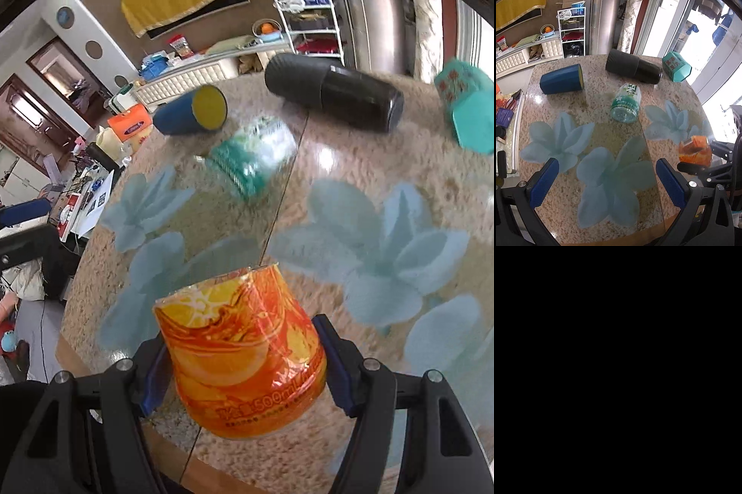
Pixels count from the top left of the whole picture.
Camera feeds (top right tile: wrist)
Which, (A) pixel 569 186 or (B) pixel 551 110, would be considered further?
(B) pixel 551 110

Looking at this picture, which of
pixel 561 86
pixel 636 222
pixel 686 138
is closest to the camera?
pixel 636 222

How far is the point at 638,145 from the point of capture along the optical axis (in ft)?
0.891

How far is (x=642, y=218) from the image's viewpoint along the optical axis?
0.639ft

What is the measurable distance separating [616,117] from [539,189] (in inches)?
9.05

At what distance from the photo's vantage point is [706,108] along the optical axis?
0.670m

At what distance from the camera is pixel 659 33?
1.203 m

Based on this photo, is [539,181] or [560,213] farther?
[560,213]

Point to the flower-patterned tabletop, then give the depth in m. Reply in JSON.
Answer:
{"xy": [593, 132], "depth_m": 0.265}

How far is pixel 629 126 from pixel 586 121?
106 mm

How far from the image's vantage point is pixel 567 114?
0.272 m

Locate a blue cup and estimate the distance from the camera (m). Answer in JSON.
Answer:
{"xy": [562, 79], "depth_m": 0.248}

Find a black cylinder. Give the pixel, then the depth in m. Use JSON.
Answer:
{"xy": [633, 66], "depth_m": 0.312}

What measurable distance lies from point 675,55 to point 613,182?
18.60 inches

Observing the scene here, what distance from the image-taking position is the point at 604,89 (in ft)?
1.075

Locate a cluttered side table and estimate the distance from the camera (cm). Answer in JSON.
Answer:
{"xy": [510, 141], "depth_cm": 44.8}

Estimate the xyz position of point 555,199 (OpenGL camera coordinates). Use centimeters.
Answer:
(-13.1, -16.4, -18.1)

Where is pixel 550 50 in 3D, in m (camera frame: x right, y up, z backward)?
(-0.940, 1.046, -1.191)

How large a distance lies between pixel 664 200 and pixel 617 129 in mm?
216

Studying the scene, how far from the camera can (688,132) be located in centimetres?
32.1

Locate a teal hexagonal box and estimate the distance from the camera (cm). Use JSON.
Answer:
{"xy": [676, 66], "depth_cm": 35.2}

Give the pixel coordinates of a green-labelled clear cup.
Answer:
(626,103)

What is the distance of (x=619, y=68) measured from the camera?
1.047ft
